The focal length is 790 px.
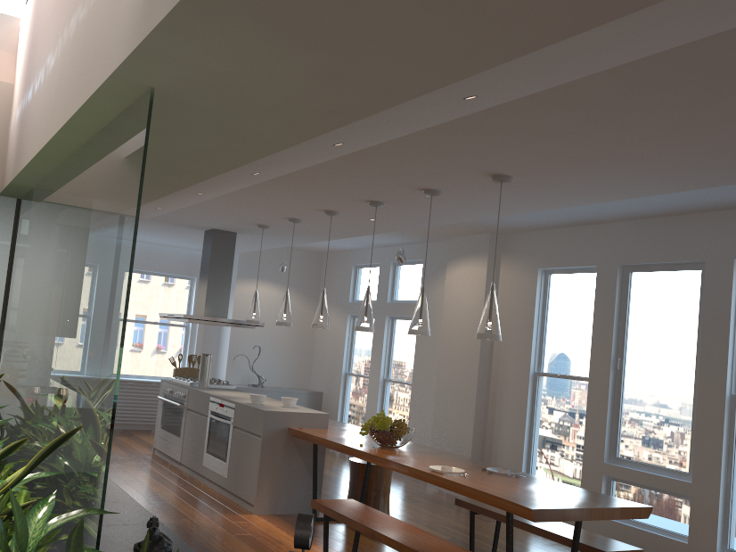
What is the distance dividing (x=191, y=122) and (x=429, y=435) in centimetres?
623

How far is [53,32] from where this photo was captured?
13.8 feet

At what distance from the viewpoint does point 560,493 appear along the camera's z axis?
452 cm

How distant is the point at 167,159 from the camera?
398cm

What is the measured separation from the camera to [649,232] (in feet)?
21.6

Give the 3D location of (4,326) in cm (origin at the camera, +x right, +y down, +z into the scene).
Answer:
(-265, 37, 569)

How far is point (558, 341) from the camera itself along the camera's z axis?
24.5 ft

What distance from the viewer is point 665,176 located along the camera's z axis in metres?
4.42

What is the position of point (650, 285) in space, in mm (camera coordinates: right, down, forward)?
(2341, 82, 6597)

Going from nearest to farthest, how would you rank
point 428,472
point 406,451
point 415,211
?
1. point 428,472
2. point 406,451
3. point 415,211

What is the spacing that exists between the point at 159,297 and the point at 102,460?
8.51 metres

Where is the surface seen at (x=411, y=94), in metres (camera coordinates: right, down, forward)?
(0.14, -0.60, 2.61)

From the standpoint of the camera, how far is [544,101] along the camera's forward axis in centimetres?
335

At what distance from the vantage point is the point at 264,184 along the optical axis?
18.8 ft

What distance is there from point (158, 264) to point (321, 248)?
2.26 metres

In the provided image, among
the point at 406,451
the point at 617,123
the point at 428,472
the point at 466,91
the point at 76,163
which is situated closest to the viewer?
the point at 466,91

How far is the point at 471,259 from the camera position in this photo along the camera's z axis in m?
8.36

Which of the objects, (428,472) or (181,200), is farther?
(181,200)

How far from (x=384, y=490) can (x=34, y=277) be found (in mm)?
3404

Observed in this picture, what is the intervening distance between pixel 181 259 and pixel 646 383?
266 inches

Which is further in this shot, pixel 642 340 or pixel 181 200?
pixel 642 340

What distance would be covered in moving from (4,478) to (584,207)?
4.75 m

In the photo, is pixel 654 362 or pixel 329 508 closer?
pixel 329 508
